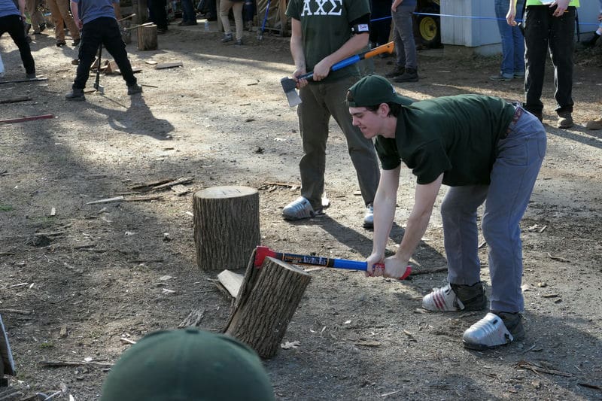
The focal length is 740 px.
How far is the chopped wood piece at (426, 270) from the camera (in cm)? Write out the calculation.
Opposite edges: (411, 273), (447, 269)
Real size ≈ 26.0 cm
Size in the image = √((447 − 411)² + (273 − 269)²) = 36 px
Distance = focal length × real size ÷ size in the image = 740 × 26.0 ÷ 36 = 534.4 cm
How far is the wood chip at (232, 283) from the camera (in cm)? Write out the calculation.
Opposite edges: (217, 276), (242, 284)
Real size ≈ 17.6 cm
Size in the image = √((242 − 217)² + (284 − 276)²) = 26 px
Distance = focal length × real size ÷ size in the image = 740 × 17.6 ÷ 26 = 500.9 cm
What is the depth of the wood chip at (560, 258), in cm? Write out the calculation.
Opposite edges: (547, 253), (570, 262)
Real size ≈ 18.1 cm
Size in the image = √((570 − 547)² + (262 − 253)²) = 25 px
Distance = focal length × real size ÷ size in the image = 740 × 18.1 ÷ 25 = 535.8 cm
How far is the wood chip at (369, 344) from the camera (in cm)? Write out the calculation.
Opposite edges: (354, 342), (381, 344)
Real size ≈ 15.8 cm
Size in the image = √((381 − 354)² + (344 − 342)²) = 27 px
Distance = focal length × real size ÷ size in the image = 740 × 15.8 ÷ 27 = 433.0 cm
